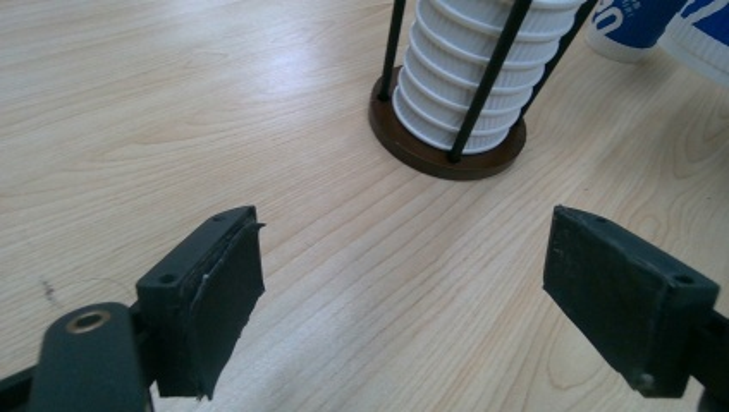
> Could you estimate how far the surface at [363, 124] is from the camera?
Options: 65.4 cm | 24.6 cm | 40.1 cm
24.6 cm
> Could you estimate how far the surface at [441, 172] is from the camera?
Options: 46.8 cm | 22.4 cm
22.4 cm
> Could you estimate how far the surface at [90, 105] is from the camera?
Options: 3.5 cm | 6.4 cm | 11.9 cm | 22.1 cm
22.1 cm
